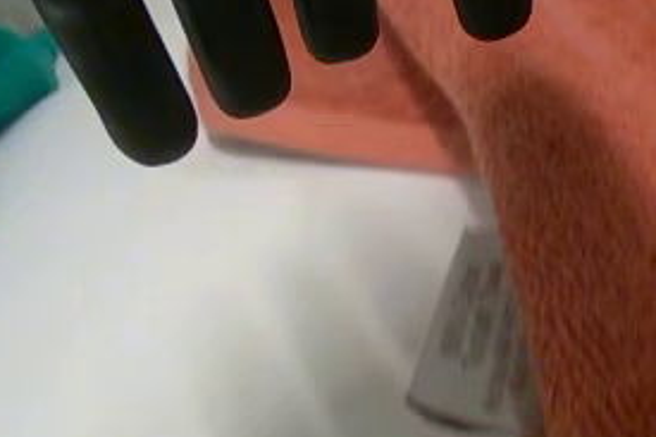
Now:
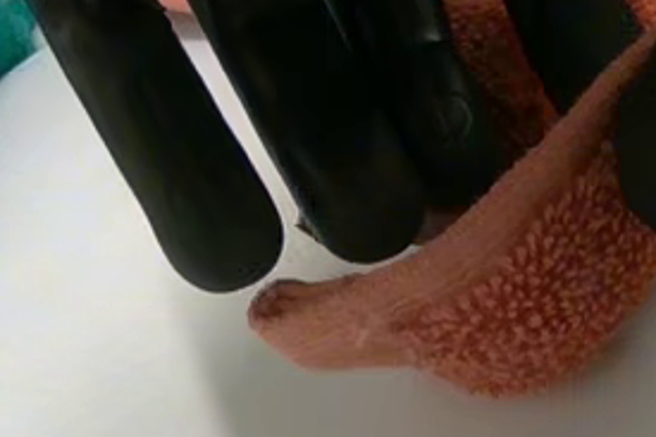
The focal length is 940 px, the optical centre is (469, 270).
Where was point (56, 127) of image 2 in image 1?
[73, 170]
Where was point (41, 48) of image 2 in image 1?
[64, 81]
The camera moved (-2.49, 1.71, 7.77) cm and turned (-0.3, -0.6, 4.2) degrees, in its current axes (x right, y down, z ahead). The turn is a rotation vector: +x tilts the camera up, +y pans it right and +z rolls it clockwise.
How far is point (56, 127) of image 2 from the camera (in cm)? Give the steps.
Match in image 1: (73, 170)
Lens distortion: small
Without the rotation = (73, 170) rotated by (0.3, 0.6, -4.2) degrees = (78, 194)
Disparity in y = 194 - 127 = 67 px
Pixels from centre = 194 - 270 = -76 px
Depth = (focal length * move down - pixels from centre * move ahead) / disparity = (940 * 1.71 - (-76) * 7.77) / 67 = (1607.4 - (-590.52)) / 67 = 2197.92 / 67 = 32.8 cm
